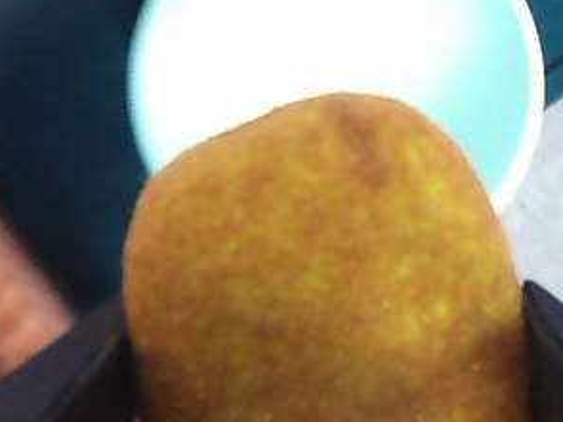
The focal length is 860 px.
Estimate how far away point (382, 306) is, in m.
0.099
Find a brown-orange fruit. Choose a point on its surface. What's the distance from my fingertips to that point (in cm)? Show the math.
Where the fingertips would meet: pixel (340, 310), depth: about 12.3 cm
Brown-orange fruit: pixel (325, 300), depth: about 10.0 cm
Ahead = object depth - fingertip depth = 10.0 - 12.3 = -2.3 cm
Right of the fingertips: about -0.2 cm
Down from the fingertips: about -0.7 cm
Distance = sqrt(ahead^2 + right^2 + down^2) = sqrt((-2.3)^2 + (-0.2)^2 + (-0.7)^2) = 2.4 cm
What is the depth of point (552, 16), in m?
0.313
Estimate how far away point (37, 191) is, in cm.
29.5
